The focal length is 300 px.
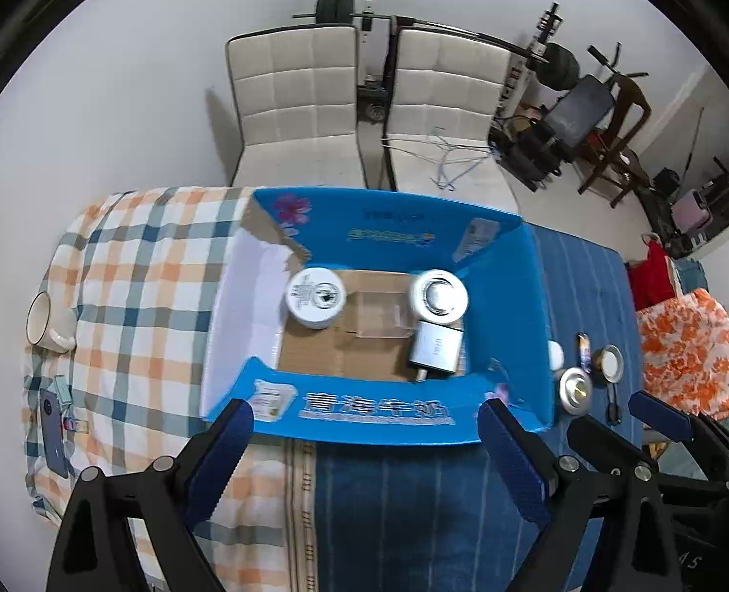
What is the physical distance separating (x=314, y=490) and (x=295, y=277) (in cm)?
25.9

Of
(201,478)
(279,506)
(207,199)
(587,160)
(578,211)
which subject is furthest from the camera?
(587,160)

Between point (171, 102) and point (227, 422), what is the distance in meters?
0.974

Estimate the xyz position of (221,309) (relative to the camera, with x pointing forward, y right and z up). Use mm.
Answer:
(267, -139, -12)

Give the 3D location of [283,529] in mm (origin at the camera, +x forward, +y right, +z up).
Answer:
(272, -100, -284)

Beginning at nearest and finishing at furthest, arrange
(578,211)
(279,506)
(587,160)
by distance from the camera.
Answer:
(279,506), (578,211), (587,160)

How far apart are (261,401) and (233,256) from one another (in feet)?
0.495

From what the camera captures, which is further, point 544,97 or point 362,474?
point 544,97

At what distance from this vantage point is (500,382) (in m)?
0.307

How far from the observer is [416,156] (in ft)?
2.981

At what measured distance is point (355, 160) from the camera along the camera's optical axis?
88.9cm

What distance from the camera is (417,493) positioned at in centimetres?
30.1

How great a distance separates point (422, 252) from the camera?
1.227ft

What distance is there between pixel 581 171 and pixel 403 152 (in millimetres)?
1739

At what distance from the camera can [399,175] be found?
867mm

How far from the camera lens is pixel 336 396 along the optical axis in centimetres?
30.1

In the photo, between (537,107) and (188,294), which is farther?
(537,107)

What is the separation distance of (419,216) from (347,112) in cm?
75.3

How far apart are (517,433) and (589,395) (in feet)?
1.186

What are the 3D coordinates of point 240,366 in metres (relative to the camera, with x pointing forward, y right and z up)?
(0.301, -0.137, -0.077)

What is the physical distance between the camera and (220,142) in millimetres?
987

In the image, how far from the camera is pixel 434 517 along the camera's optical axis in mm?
289

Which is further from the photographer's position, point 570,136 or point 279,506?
point 570,136
